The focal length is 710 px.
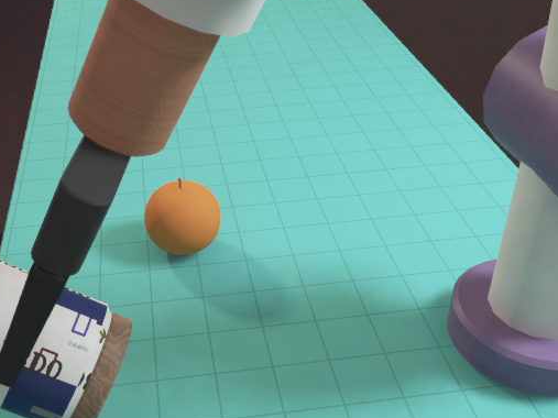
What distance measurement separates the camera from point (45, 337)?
1.357 ft

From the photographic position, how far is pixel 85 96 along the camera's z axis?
1.064 feet

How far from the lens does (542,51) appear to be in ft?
1.52

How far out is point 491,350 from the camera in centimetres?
52.2

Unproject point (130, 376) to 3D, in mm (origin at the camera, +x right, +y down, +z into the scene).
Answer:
(-113, 128, 530)

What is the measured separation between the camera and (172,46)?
0.992ft

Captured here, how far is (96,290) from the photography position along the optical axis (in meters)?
0.61

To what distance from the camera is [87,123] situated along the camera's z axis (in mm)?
328

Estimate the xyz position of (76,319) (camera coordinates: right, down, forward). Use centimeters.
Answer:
(-12.5, 6.8, 42.8)

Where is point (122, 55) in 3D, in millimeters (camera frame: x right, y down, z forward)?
(-69, -68, 306)

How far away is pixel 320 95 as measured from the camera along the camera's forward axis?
94.4 cm

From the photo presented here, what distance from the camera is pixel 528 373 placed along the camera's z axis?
0.51m

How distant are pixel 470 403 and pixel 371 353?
3.16 inches
